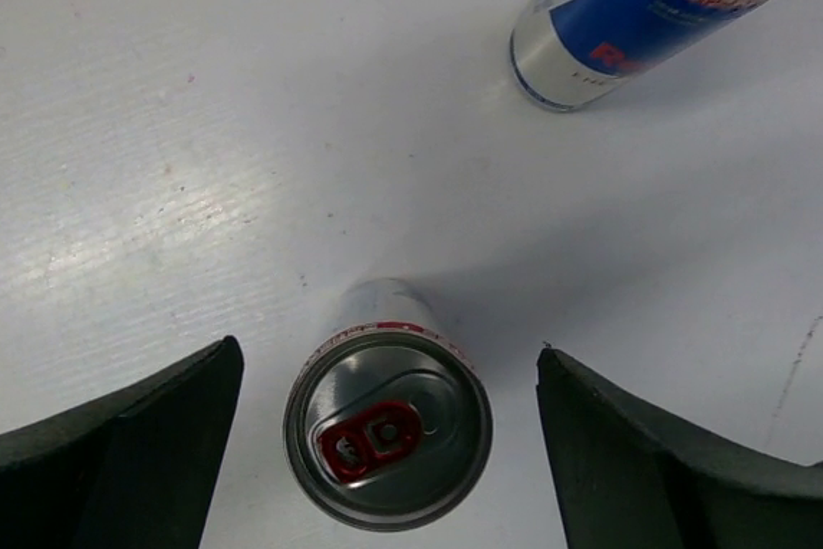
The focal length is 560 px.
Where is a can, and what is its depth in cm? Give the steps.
Position in the image: (388, 416)
Edge pixels: (325, 341), (447, 512)
Apparent size = √((447 − 325)² + (512 − 341)²) = 210 px
Real size ≈ 5.2 cm
Distance = focal length × real size ÷ apparent size = 560 × 5.2 ÷ 210 = 13.9 cm
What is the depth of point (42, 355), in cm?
25.9
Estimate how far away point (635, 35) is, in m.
0.16
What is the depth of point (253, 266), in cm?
26.2
